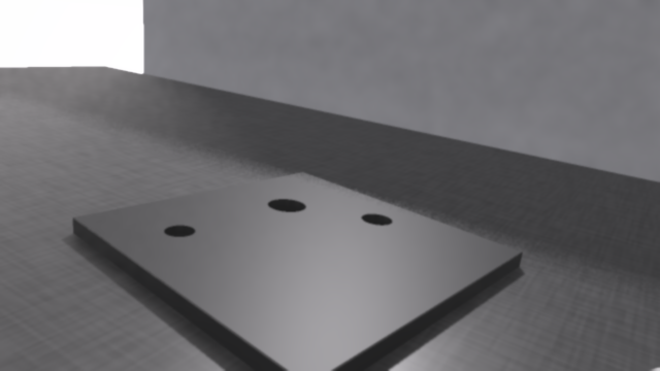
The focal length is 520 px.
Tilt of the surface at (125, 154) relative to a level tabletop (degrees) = 0
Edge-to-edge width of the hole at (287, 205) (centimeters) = 2.5
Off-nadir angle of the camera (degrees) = 73
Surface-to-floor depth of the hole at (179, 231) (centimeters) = 0.5
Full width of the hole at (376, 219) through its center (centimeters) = 2.0
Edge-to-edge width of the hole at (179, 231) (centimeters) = 1.6
